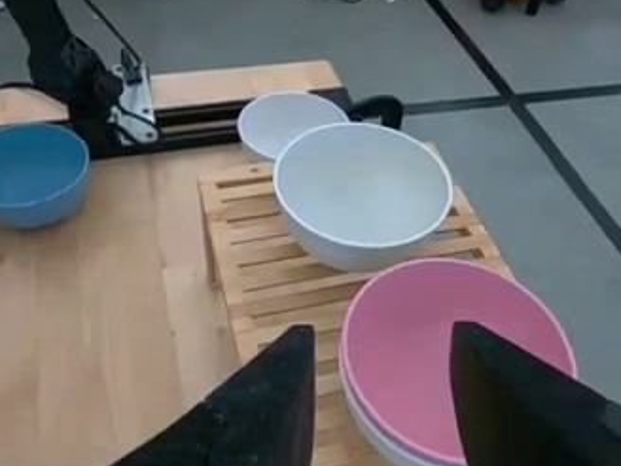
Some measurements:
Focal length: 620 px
am i right that the point at (508,377) is further from camera than the point at (580,351)
(yes/no) no
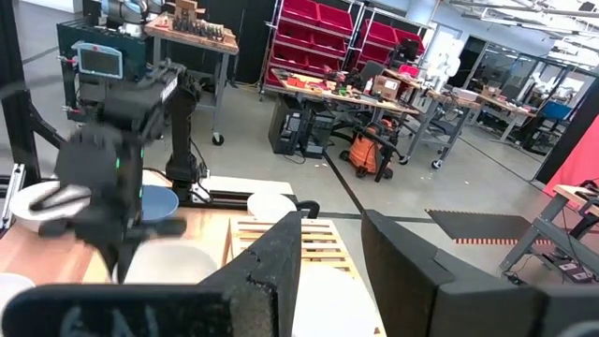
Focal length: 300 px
am i right that the point at (210,126) is further from camera than the point at (475,265)
(yes/no) yes
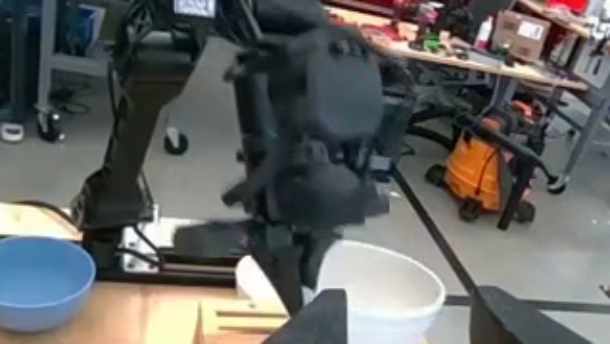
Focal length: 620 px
am i right that the point at (0,120) is further from camera than the point at (196,131)
(yes/no) no
